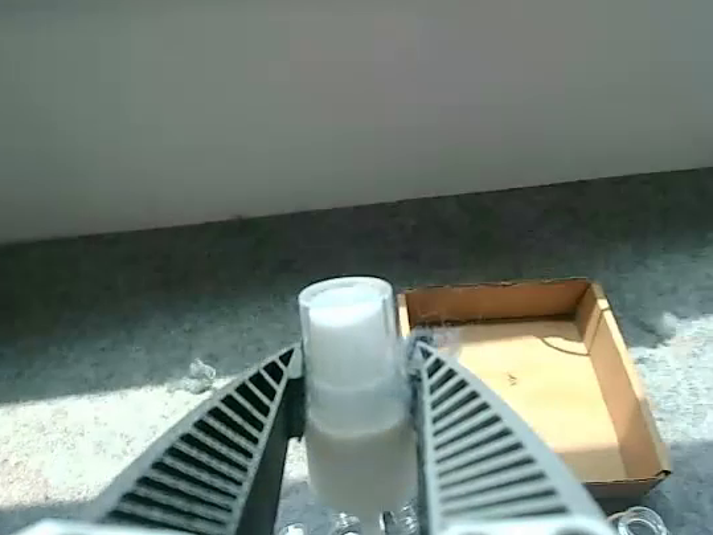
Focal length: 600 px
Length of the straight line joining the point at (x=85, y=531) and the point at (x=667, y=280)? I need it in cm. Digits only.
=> 54.1
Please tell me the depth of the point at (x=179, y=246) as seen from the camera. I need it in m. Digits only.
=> 0.554
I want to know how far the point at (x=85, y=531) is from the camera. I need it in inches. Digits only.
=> 3.0
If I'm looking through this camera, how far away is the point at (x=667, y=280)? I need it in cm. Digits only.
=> 52.5
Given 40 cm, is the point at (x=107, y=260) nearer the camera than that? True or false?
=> false
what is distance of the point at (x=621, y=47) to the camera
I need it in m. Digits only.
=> 0.485
